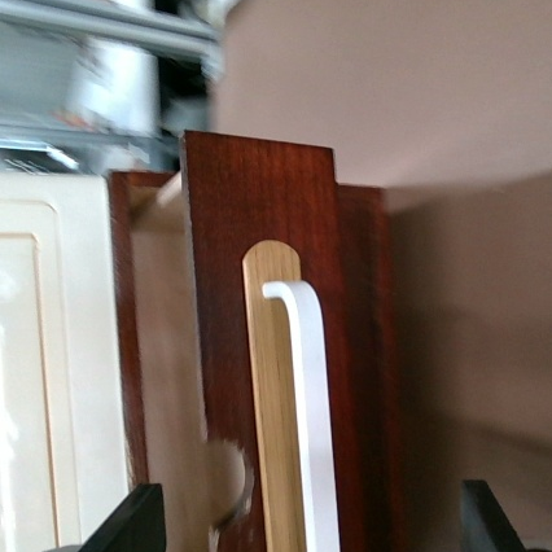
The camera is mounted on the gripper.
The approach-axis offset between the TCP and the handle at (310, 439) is 52 millimeters.
